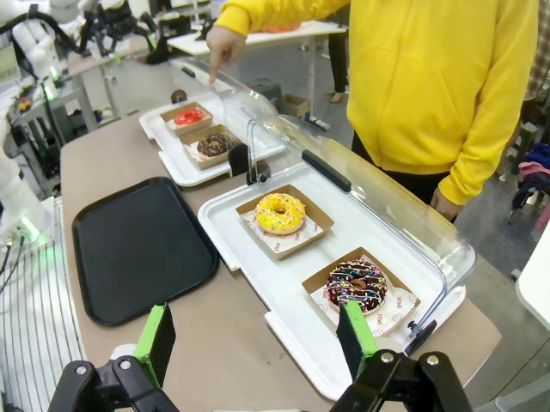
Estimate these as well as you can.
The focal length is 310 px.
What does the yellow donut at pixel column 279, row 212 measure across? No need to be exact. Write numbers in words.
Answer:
three inches
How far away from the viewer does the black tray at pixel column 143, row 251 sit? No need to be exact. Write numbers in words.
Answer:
twenty-two inches
